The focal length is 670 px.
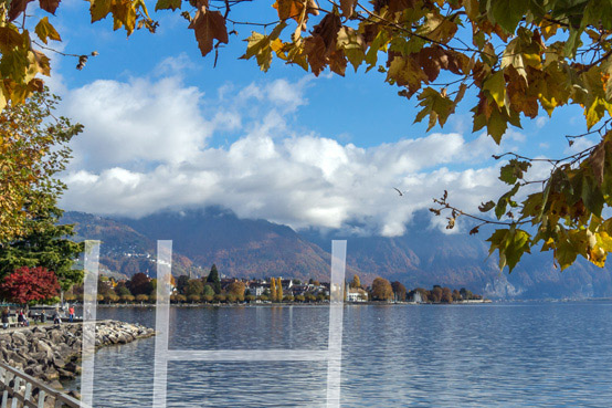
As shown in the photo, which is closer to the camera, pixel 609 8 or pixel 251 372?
pixel 609 8

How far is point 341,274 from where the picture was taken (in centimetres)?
765

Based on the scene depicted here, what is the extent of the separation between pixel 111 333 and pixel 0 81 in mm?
66625

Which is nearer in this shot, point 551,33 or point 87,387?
point 551,33

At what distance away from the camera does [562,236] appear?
10.5 ft

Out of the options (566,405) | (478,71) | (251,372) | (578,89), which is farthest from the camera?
(251,372)

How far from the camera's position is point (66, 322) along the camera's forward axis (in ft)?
253

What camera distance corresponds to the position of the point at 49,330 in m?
57.2

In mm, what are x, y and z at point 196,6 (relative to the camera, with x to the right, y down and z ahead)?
(-543, -985, 3424)

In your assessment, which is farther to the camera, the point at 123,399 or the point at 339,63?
the point at 123,399

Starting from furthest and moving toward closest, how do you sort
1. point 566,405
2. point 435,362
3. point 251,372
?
point 435,362, point 251,372, point 566,405

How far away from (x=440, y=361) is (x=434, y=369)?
6.92m

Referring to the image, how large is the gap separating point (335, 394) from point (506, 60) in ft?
80.0

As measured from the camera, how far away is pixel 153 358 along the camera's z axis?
163 ft

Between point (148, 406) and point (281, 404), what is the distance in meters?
5.36

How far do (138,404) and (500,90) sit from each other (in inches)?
1099

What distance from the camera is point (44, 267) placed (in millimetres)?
67683

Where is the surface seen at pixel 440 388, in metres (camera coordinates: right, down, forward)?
(6.81, 9.34, 33.37)

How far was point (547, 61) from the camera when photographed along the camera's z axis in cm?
271

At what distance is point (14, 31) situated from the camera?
323cm

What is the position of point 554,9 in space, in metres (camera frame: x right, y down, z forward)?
(0.85, -0.67, 2.28)

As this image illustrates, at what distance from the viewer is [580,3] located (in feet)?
7.24

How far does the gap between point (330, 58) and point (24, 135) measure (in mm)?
16157
